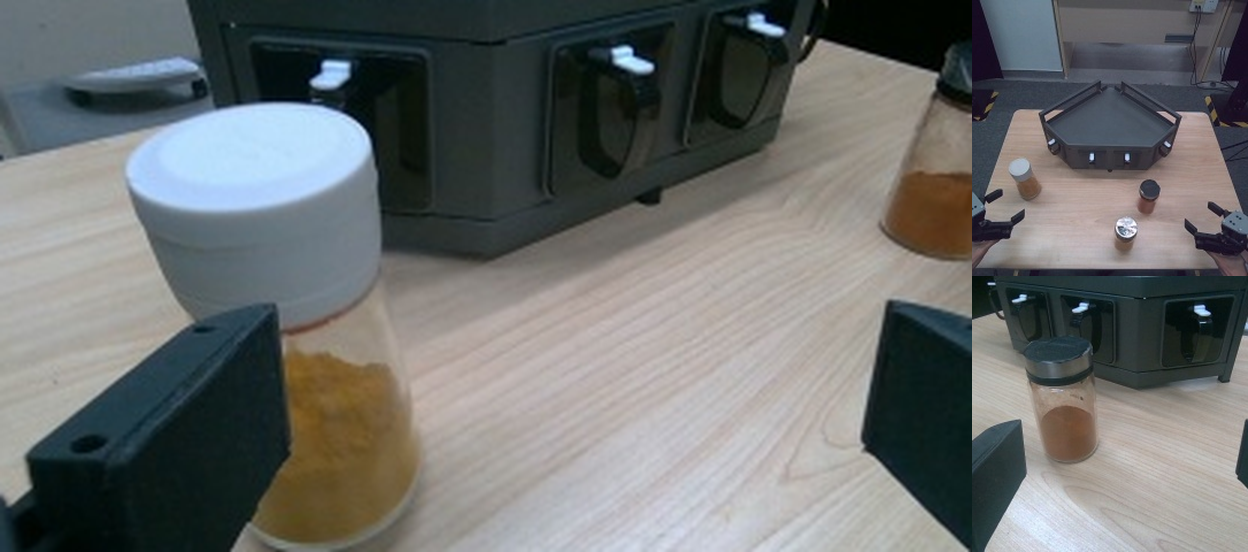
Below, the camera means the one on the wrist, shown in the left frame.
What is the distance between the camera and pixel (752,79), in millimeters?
358 mm
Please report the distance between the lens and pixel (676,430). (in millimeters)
231 mm
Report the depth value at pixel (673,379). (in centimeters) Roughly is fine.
25 cm
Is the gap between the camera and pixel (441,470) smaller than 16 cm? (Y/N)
N
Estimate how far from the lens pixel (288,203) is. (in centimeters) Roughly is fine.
14 cm
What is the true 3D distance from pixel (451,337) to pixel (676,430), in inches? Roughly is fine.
4 in
